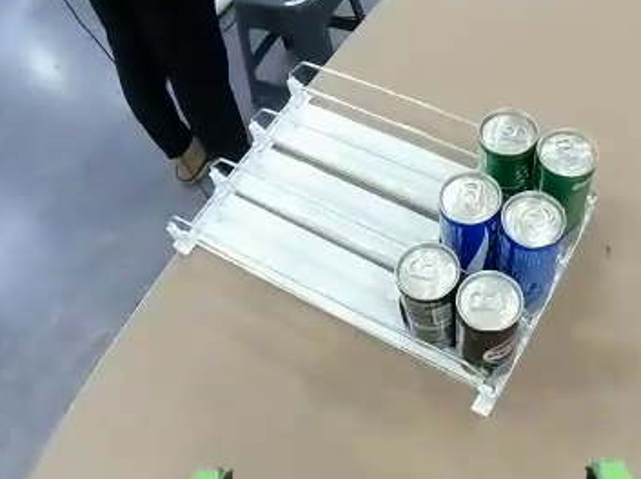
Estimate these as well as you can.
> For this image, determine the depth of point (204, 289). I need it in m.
The camera is 0.684 metres from point (204, 289).
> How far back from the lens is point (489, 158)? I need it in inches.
It's roughly 21.3 inches from the lens.
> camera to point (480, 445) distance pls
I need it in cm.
Roughly 54.8 centimetres from the viewpoint.
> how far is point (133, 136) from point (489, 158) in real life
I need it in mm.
About 1737 millimetres.
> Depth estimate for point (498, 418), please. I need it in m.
Estimated at 0.557 metres.
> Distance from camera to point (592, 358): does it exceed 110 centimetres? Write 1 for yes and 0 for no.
0
